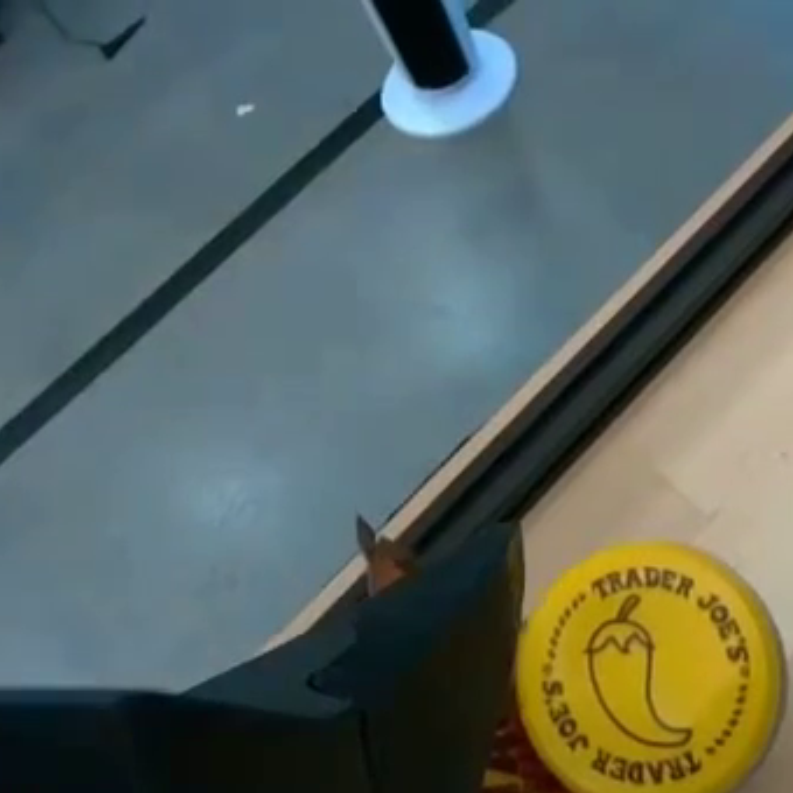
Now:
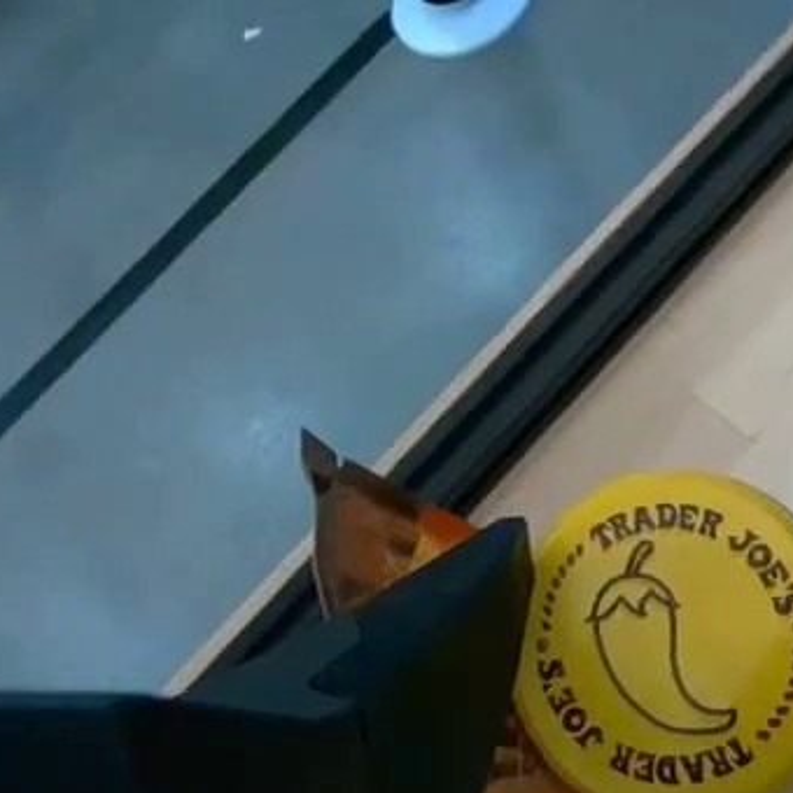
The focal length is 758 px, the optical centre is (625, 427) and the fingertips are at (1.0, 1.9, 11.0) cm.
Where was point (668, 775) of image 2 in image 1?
[636, 776]
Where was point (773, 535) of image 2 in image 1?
[730, 598]
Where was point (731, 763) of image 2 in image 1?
[684, 770]
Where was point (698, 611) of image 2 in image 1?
[669, 652]
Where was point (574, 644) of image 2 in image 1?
[572, 670]
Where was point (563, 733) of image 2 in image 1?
[557, 738]
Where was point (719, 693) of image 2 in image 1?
[680, 716]
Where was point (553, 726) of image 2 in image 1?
[550, 732]
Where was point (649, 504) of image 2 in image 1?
[638, 567]
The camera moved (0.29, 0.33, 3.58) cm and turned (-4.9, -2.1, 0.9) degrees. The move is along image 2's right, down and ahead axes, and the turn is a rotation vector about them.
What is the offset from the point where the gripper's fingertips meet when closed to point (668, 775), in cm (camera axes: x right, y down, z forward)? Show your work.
Match in image 1: (636, 776)
Lens distortion: small
With the camera's turn undone = (636, 776) rotated by (4.9, 2.1, -0.9) degrees = (668, 700)
Shift in y = 700 - 775 = -75 px
Pixels from centre = 700 - 427 = 273 px
Depth = (focal length * move down - pixels from centre * move ahead) / shift = (758 * 0.33 - 273 * 3.58) / (-75) = (250.14 - 977.34) / (-75) = -727.2 / (-75) = 9.7 cm
Right of the camera = (x - centre x) * depth / focal length = (668 - 625) * 9.7 / 758 = 0.6 cm
Down from the camera = (y - centre y) * depth / focal length = (775 - 427) * 9.7 / 758 = 4.5 cm
From the fingertips = (right, down, depth) - fingertips = (0.6, 4.5, 9.7) - (1.0, 1.9, 11.0) = (-0.4, 2.6, -1.3) cm
If I closed now, would that point be between the fingertips? no
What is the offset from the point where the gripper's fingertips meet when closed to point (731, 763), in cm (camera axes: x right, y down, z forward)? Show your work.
Match in image 1: (684, 770)
Lens distortion: small
With the camera's turn undone = (684, 770) rotated by (4.9, 2.1, -0.9) degrees = (714, 695)
Shift in y = 695 - 763 = -68 px
Pixels from centre = 695 - 427 = 268 px
Depth = (focal length * move down - pixels from centre * move ahead) / shift = (758 * 0.33 - 268 * 3.58) / (-68) = (250.14 - 959.44) / (-68) = -709.3 / (-68) = 10.4 cm
Right of the camera = (x - centre x) * depth / focal length = (731 - 625) * 10.4 / 758 = 1.5 cm
Down from the camera = (y - centre y) * depth / focal length = (763 - 427) * 10.4 / 758 = 4.6 cm
From the fingertips = (right, down, depth) - fingertips = (1.5, 4.6, 10.4) - (1.0, 1.9, 11.0) = (0.5, 2.7, -0.6) cm
If I closed now, would that point be between the fingertips? no
